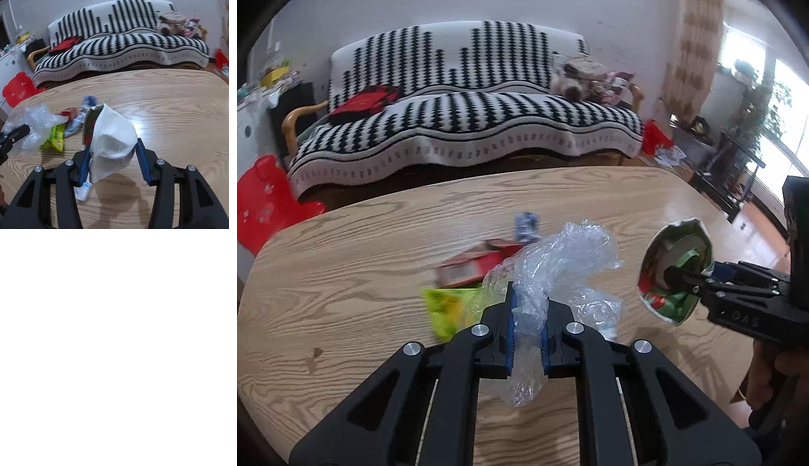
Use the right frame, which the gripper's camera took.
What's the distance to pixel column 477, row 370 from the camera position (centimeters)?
Approximately 6.4 cm.
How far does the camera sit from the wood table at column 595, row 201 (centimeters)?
Around 38.9 cm.
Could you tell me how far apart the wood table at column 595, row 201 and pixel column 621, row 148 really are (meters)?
approx 0.749 m
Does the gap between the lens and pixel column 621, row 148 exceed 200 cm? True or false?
False
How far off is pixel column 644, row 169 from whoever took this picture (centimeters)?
I'd estimate 53.2 cm.
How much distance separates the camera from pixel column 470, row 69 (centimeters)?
About 92.3 cm.
